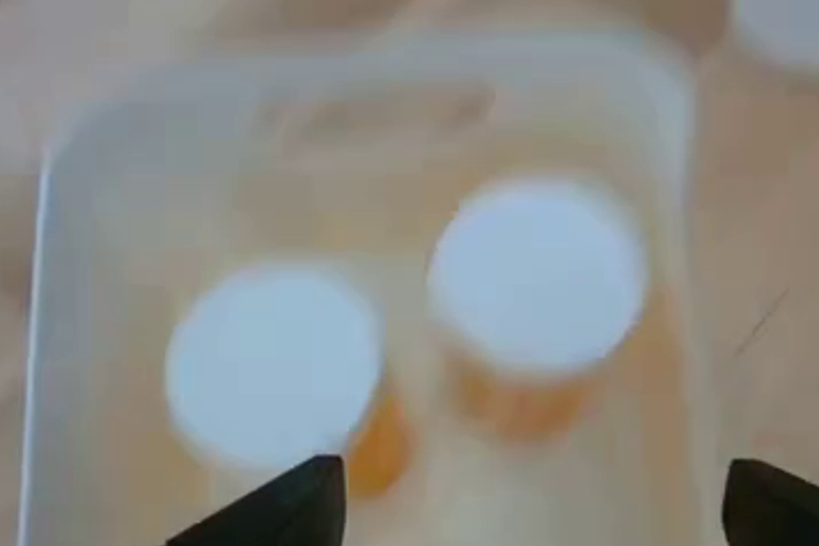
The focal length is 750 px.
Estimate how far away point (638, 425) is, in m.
0.216
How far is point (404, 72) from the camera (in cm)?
25.2
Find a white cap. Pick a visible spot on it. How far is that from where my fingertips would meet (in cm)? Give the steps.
Where the fingertips would meet: at (534, 504), depth ≈ 11.0 cm
White cap: at (271, 368), depth ≈ 14.7 cm
Ahead = object depth - fingertip depth = 14.7 - 11.0 = 3.7 cm
Right of the fingertips ≈ -4.8 cm
Down from the fingertips ≈ -2.0 cm
Total distance = sqrt(ahead^2 + right^2 + down^2) = sqrt(3.7^2 + (-4.8)^2 + (-2.0)^2) = 6.4 cm
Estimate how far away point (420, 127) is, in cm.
24.5
